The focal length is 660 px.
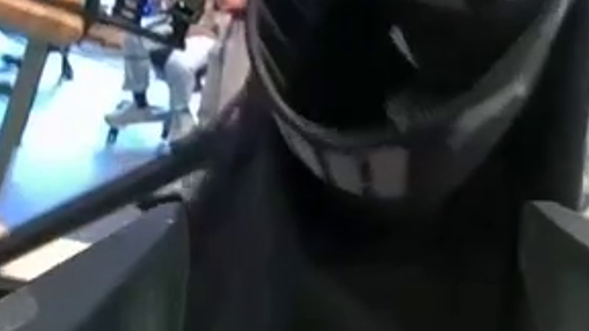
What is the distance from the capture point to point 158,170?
52.9cm

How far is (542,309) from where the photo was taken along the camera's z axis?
9.9 centimetres

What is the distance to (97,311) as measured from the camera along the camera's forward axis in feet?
0.229

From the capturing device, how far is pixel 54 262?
65.2 cm

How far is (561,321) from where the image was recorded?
9.4 cm
